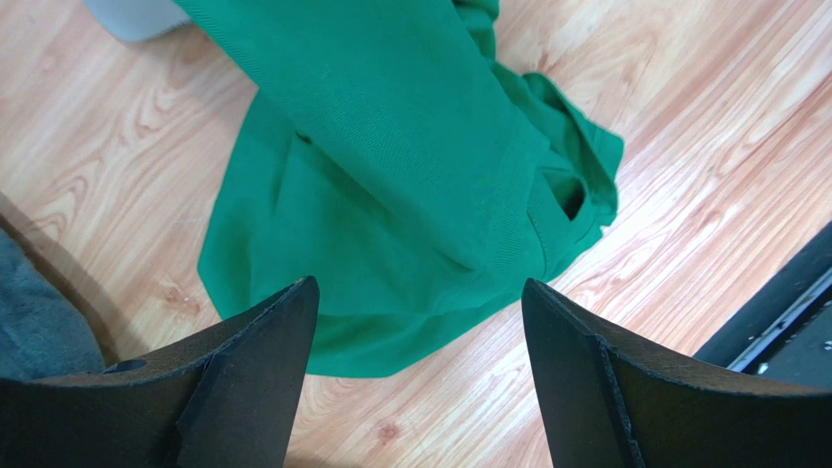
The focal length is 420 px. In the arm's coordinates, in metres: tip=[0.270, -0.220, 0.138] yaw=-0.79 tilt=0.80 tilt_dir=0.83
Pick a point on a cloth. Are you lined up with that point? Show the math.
Cloth: pixel (47, 340)
Where the gripper would land, going straight down: (428, 258)
Error right in the picture ≈ -0.218 m
Error up in the picture ≈ -0.050 m
Picture right, in the arm's axes = (cos(yaw), sin(yaw)) = (cos(-0.79), sin(-0.79)) = (0.704, -0.710)
Picture up, in the arm's axes = (-sin(yaw), cos(yaw)) = (0.710, 0.704)
Move = error right × picture right + error up × picture up = -0.218 × (0.704, -0.710) + (-0.050) × (0.710, 0.704) = (-0.189, 0.120) m
New position = tip + move = (0.270, -0.220) + (-0.189, 0.120) = (0.081, -0.100) m
Length of the move = √((-0.189)² + 0.120²) = 0.224 m
Lined up (within 0.02 m)? 0.224 ≥ 0.02, so no
